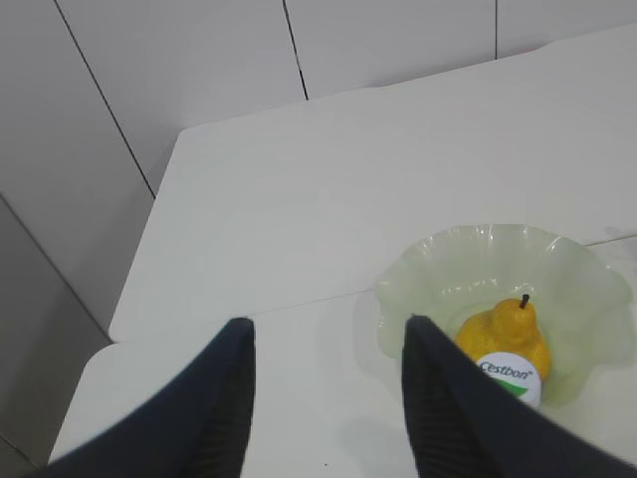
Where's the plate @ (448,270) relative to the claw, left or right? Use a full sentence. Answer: In the photo, the plate @ (448,270) is found to the right of the gripper.
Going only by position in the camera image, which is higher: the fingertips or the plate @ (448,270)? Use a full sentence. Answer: In the camera image, the plate @ (448,270) appears higher than the fingertips.
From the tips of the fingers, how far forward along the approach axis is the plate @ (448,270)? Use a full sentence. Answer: Looking down the gripper's axis, the fingertips are behind the plate @ (448,270) by 36.5 cm.
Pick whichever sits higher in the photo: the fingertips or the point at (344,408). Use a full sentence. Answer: The fingertips are higher in the photo.
